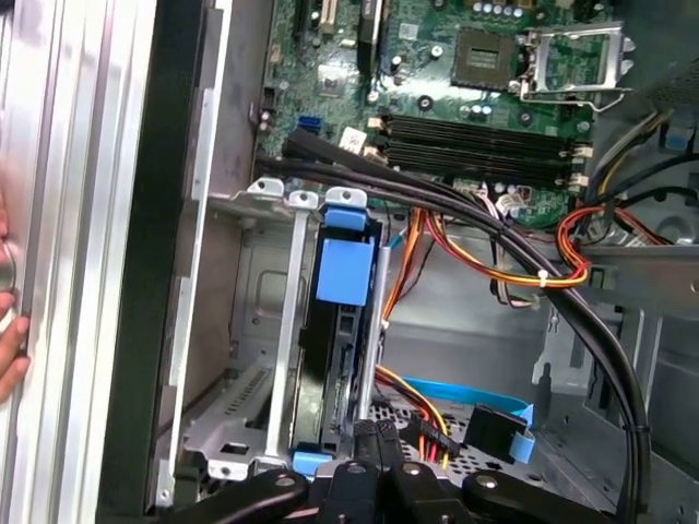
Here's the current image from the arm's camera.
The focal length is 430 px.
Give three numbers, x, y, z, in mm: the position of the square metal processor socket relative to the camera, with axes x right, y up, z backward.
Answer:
(99, 156, -315)
